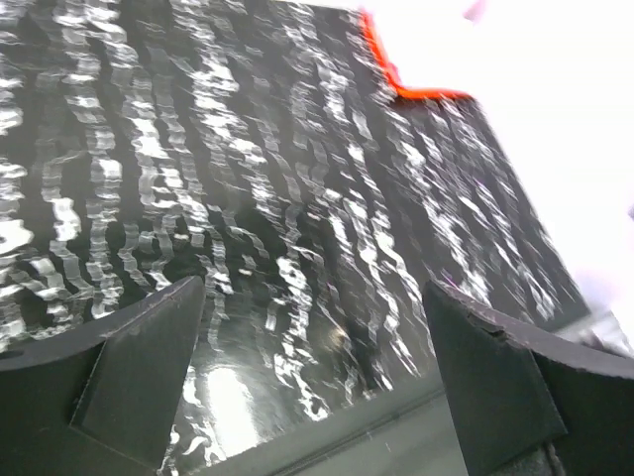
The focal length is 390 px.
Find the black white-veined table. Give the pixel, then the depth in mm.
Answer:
[249, 178], 546 mm

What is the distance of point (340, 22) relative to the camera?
762mm

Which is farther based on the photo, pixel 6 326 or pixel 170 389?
pixel 6 326

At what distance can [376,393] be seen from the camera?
50.1 centimetres

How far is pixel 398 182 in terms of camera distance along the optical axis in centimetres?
65.7

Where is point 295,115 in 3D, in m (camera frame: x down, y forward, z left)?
(-0.204, 0.624, 0.037)

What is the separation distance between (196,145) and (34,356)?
1.638ft

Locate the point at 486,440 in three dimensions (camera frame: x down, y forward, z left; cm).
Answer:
(5.1, 9.8, -4.3)

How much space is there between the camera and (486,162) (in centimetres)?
77.5

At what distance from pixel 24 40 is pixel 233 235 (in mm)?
367

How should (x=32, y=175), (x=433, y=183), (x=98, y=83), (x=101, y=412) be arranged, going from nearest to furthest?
1. (x=101, y=412)
2. (x=32, y=175)
3. (x=98, y=83)
4. (x=433, y=183)

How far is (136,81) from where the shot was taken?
0.53 metres

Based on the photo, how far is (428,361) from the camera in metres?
0.55

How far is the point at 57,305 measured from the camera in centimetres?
39.9

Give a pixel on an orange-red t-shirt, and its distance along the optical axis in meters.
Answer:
(381,64), 0.761 meters

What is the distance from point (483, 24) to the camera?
35.00 inches

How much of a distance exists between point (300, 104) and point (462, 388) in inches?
23.31

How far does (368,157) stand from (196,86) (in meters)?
0.29

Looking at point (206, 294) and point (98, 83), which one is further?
point (98, 83)
